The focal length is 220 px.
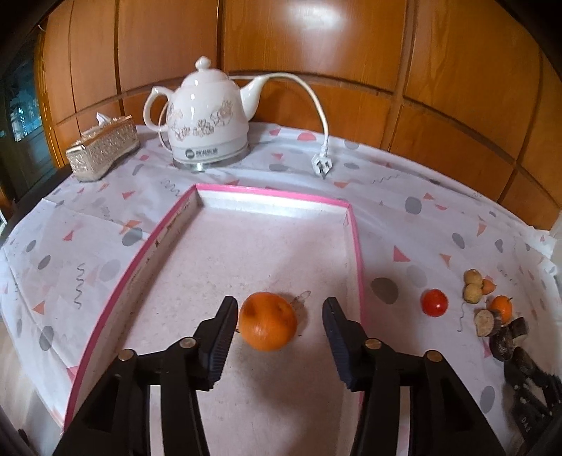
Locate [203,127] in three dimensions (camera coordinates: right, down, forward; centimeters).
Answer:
(-11.5, -17.9, 28.1)

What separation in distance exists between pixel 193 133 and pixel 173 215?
163mm

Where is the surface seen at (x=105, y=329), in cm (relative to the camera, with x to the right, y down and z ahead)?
(-13.3, 6.5, 11.6)

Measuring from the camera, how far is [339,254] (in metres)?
0.209

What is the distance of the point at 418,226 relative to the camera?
0.855ft

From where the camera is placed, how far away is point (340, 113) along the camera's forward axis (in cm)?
36.9

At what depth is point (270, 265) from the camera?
0.196 meters

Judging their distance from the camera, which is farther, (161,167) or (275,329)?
(161,167)

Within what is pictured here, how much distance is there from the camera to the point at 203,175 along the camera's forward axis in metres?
0.307

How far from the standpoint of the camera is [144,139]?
44.2 centimetres

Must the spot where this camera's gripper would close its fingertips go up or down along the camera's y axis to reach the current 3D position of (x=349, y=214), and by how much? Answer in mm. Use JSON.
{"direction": "up", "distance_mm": 65}

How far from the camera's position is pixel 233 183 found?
0.293 metres

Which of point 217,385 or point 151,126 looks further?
point 151,126

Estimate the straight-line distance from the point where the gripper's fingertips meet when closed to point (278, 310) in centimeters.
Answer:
0.7

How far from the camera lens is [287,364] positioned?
135 mm

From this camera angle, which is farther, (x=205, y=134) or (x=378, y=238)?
(x=205, y=134)

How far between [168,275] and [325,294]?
0.142 meters

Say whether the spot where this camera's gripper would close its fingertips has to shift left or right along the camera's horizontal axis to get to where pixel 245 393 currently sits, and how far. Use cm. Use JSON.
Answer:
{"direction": "left", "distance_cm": 2.2}

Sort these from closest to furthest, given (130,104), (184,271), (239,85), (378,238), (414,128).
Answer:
(184,271)
(378,238)
(414,128)
(239,85)
(130,104)

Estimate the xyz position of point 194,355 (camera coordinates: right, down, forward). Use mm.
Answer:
(-33, 44, 72)

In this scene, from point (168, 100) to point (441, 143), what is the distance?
0.543 m

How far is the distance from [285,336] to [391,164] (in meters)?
0.412

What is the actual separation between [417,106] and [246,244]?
43.3 cm

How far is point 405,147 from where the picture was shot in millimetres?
371

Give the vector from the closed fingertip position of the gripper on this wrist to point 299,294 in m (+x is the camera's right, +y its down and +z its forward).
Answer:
(0.017, 0.007, 0.046)

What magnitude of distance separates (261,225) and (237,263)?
2.23 inches

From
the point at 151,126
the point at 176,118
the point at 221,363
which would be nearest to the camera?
the point at 221,363
